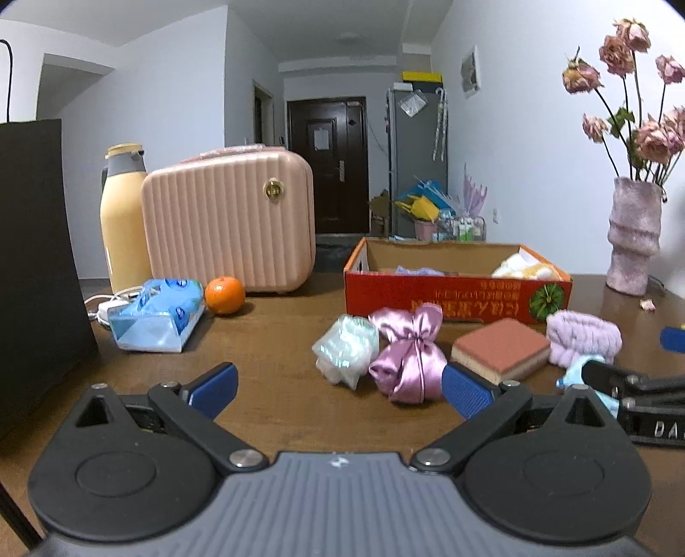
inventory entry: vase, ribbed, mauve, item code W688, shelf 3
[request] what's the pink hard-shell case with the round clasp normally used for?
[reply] carrying or storing belongings
[request] Say which is nearer to the lens: the open red cardboard box near [454, 296] or the red-topped sponge near [501, 347].
[reply] The red-topped sponge.
[request] For the lilac fluffy headband near [585, 339] and the surface at [301, 55], which is farther from the camera?
[reply] The surface at [301, 55].
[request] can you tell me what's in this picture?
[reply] a robot gripper faces a brown table holding an orange, a shiny pink fabric bundle, a red cardboard box, a pink case, a yellow flask and a vase of flowers, with a dark door in the background.
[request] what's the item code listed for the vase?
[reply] the item code for the vase is W688.
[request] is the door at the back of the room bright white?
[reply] no, it's dark brown
